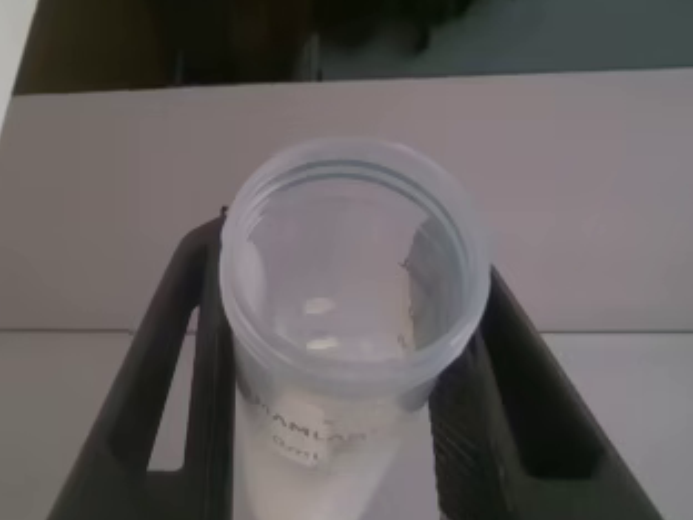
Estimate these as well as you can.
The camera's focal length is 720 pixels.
Measure the straight-line distance from the spot at (543, 78) to the spot at (149, 274). (in inches) No need to be exact. Reply in plain English.
~27 inches
Measure the straight-line distance from the spot at (485, 125) to the spot at (172, 194). (in inches) No need to be exact. Reply in plain English.
~20 inches
Measure the straight-line distance from the spot at (169, 518) to the spot at (594, 347). (in inches) No need to be exact. Reply in plain English.
~47 inches
What's the depth to the spot at (172, 194) in inches? No need to be exact. Reply in plain English.
It's 45 inches away.
From this vantage point, how far off is the spot at (609, 407) in inches? No need to be exact. Reply in plain English.
Approximately 45 inches.
What's the depth to the spot at (594, 347) in inches? No need to be exact. Reply in plain English.
Looks like 47 inches.
Depth reading at the spot at (169, 518) in inches? No need to be exact. Reply in plain English.
Looks like 3 inches.
Let me know the depth of the spot at (149, 274). (in inches) No need to be exact. Reply in plain English.
Close to 47 inches.
